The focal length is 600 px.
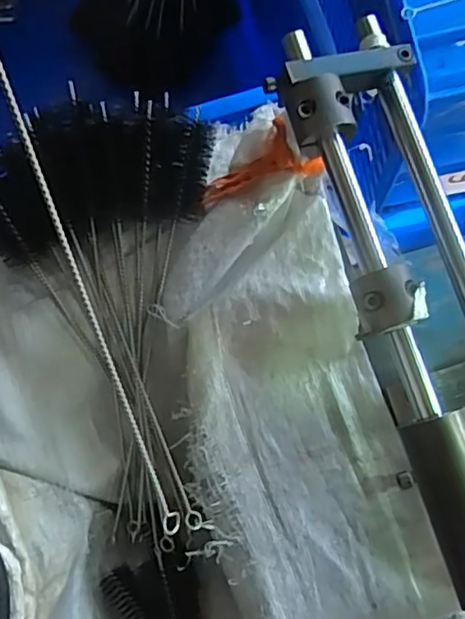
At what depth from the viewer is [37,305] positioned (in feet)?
1.461

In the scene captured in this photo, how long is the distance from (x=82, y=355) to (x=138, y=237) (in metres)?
0.098

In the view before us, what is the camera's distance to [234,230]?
1.438 feet

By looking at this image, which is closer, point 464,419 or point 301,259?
point 464,419

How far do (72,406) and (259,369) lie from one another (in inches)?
5.69

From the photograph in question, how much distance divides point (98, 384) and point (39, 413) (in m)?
0.048

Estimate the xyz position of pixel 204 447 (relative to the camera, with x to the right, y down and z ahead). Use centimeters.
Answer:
(-2.0, 9.9, 43.1)

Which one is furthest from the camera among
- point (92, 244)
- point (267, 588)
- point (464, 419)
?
point (92, 244)

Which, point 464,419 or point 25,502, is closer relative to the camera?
point 464,419

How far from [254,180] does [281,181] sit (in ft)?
0.067

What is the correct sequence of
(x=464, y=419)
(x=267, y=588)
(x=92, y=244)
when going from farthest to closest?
(x=92, y=244)
(x=267, y=588)
(x=464, y=419)

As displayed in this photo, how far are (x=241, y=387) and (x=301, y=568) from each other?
0.435 ft

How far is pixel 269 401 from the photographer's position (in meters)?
0.444

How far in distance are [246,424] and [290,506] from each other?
0.214ft

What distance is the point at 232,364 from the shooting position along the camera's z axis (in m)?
0.438

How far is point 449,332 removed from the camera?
1.516 ft

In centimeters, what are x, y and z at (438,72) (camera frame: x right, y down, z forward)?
(18.8, -21.5, 55.0)

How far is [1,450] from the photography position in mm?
430

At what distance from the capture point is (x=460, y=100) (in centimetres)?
55.6

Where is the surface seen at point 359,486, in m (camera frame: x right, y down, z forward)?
(0.092, 0.128, 0.433)

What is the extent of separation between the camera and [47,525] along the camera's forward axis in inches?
16.58

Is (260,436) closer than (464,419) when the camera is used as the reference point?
No

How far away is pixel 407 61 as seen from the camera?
0.394m
